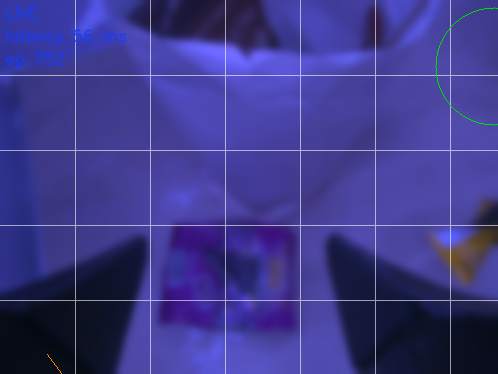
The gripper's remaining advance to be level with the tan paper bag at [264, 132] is 5.3 inches.
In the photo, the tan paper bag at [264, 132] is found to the right of the gripper.
